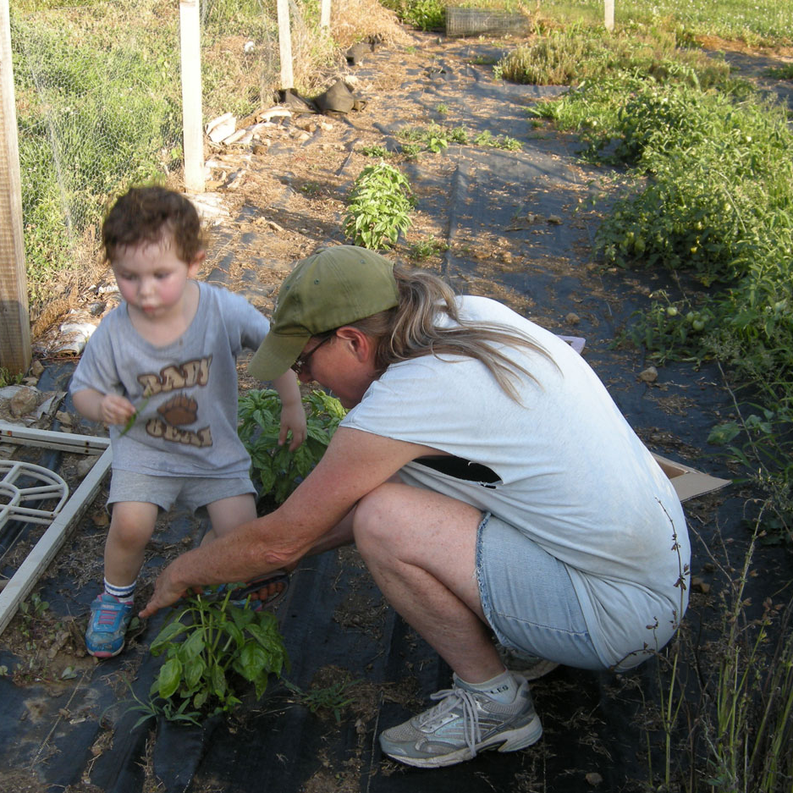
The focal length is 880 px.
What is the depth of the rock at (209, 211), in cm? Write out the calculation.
Edge pixels: (185, 193), (229, 217)
Real size ≈ 32.3 cm
Size in the image = √((229 - 185)² + (217 - 193)²) = 50 px
Distance = focal length · real size / size in the image = 880 · 32.3 / 50 = 568.5 cm
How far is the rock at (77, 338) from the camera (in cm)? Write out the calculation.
Edge pixels: (52, 352), (96, 326)
Real size ≈ 23.7 cm
Size in the image = √((96 - 52)² + (352 - 326)²) = 51 px
Distance = focal length · real size / size in the image = 880 · 23.7 / 51 = 408.9 cm
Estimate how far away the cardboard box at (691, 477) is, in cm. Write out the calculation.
Edge pixels: (652, 454), (730, 482)
Real size ≈ 27.4 cm
Size in the image = √((730 - 652)² + (482 - 454)²) = 83 px
Distance = focal length · real size / size in the image = 880 · 27.4 / 83 = 290.5 cm
